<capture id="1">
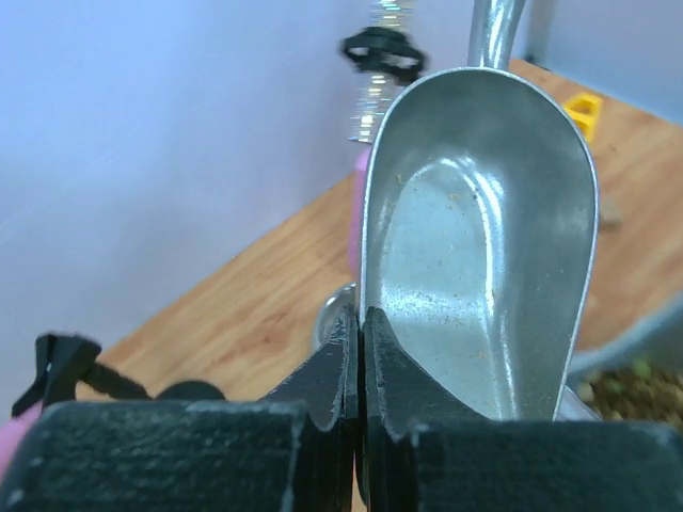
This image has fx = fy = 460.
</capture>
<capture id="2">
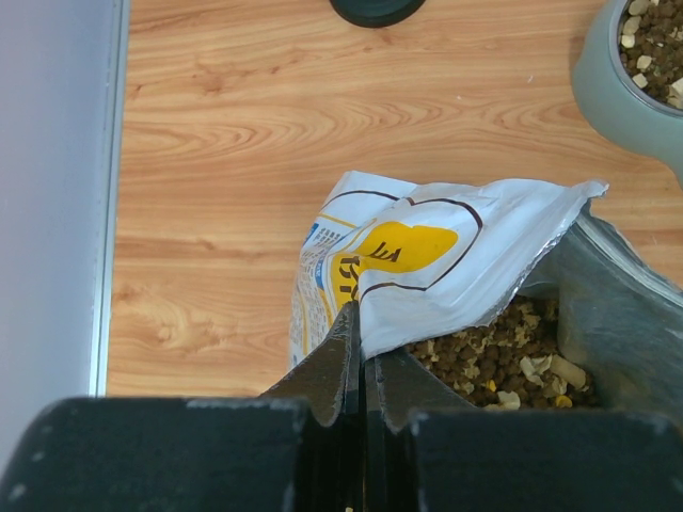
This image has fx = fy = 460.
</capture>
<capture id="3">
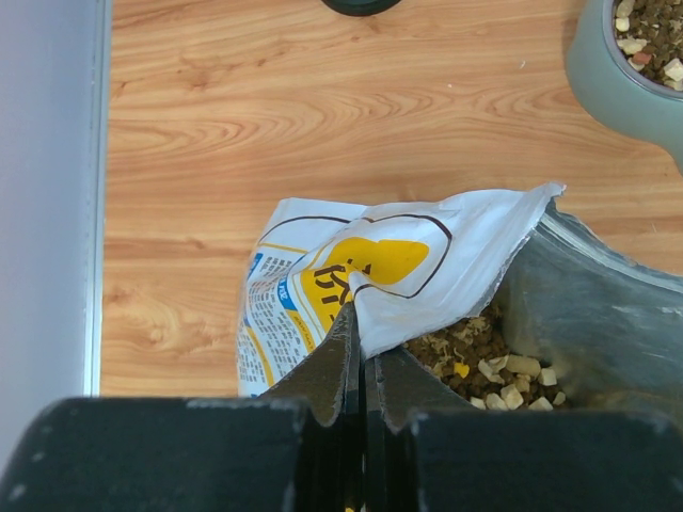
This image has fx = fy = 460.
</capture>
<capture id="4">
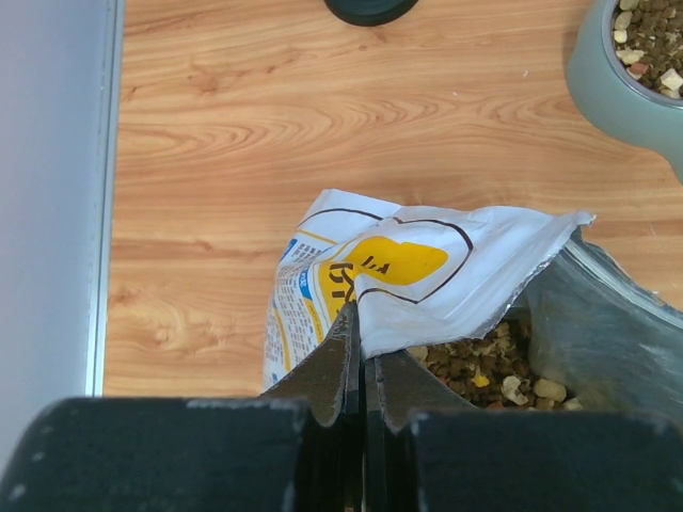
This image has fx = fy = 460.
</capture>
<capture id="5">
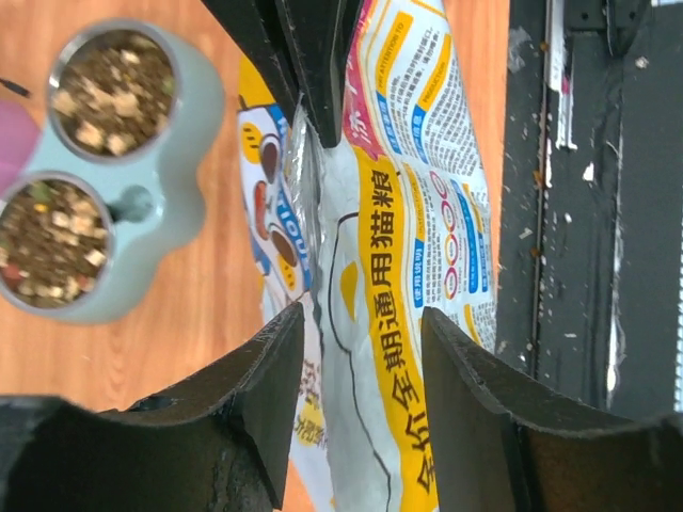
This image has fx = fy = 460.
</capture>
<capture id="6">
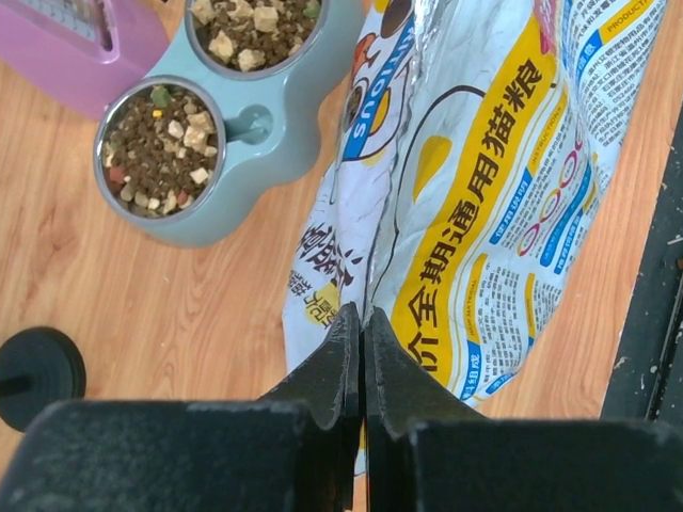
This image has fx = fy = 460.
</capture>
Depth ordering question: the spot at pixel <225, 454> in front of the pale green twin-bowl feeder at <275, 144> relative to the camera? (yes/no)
Yes
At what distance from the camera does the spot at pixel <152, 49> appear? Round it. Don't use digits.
Eighteen inches
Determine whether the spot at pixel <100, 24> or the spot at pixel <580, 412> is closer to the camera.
The spot at pixel <580, 412>
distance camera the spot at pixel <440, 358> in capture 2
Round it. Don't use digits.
Eleven inches
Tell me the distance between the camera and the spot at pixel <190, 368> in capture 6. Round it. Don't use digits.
Eighteen inches
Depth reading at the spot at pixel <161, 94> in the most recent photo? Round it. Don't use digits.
Sixteen inches
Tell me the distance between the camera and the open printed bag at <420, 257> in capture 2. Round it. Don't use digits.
Five inches
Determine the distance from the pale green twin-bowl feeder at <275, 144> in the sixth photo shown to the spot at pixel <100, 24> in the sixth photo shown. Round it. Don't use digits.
Eight inches
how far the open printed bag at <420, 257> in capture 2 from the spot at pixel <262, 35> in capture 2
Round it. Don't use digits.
Seventeen inches
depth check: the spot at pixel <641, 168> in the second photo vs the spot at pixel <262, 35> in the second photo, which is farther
The spot at pixel <262, 35> in the second photo
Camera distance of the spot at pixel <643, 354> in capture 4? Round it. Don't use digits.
Seven inches
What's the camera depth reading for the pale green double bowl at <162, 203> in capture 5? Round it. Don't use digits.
Seventeen inches
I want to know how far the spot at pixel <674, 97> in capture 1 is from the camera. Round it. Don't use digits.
Twenty-nine inches
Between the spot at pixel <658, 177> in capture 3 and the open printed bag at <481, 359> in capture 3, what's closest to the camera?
The open printed bag at <481, 359> in capture 3
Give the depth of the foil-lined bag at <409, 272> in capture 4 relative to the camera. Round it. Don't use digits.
Five inches
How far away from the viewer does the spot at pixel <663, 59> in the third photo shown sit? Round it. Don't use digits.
Thirteen inches
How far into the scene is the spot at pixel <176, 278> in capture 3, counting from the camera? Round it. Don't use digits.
Nineteen inches
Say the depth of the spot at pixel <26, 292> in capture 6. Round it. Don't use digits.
Twenty inches
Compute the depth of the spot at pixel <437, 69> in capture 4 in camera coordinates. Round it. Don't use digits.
Seventeen inches
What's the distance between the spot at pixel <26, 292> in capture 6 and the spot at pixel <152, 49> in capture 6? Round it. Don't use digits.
Twelve inches
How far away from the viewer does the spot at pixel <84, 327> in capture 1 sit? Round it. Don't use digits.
Twenty-four inches
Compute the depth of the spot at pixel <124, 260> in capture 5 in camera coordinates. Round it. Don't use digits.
Seventeen inches
